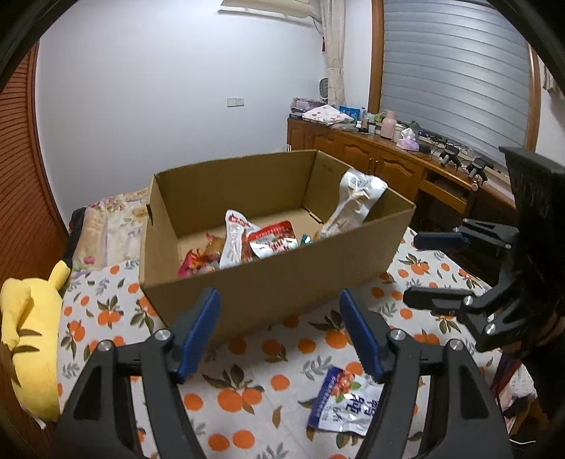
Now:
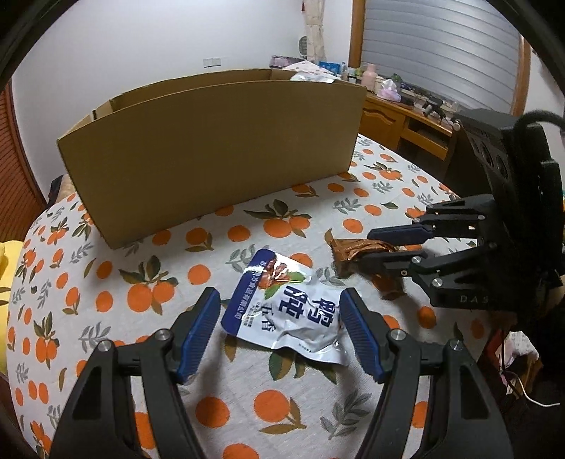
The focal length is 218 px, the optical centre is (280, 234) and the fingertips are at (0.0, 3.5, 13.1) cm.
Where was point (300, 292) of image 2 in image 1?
[359, 397]
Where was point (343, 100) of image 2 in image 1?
[391, 227]
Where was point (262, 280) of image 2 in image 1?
[334, 390]
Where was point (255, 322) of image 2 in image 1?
[328, 417]
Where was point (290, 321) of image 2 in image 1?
[352, 415]
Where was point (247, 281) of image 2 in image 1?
[323, 392]
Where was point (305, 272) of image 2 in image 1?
[361, 381]
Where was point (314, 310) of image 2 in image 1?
[368, 408]
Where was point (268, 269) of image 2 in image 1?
[337, 382]
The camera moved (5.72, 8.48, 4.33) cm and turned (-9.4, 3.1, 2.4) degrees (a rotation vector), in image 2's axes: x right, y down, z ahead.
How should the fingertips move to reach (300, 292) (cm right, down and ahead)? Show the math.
Same point in image 1: (359, 397)
Lens distortion: too large to triangulate
Estimated depth ≈ 13.2 cm
Right of the camera = (x - centre x) · depth / focal length = (300 - 280) · 13.2 / 218 = 1.2 cm
Down from the camera = (y - centre y) · depth / focal length = (292 - 234) · 13.2 / 218 = 3.5 cm
From the fingertips = (right, down, depth) - fingertips = (1.2, 3.5, 13.2) - (0.0, 3.5, 13.1) = (1.2, 0.0, 0.1) cm
Would the fingertips close on that exact spot? yes
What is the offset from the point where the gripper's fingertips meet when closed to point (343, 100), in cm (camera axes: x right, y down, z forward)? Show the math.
Same point in image 1: (391, 227)
Lens distortion: too large to triangulate
Estimated depth ≈ 18.6 cm
Right of the camera ≈ 6.4 cm
Down from the camera ≈ -13.8 cm
From the fingertips = (right, down, depth) - fingertips = (6.4, -13.8, 18.6) - (0.0, 3.5, 13.1) = (6.4, -17.3, 5.5) cm
Would the fingertips close on that exact spot? no
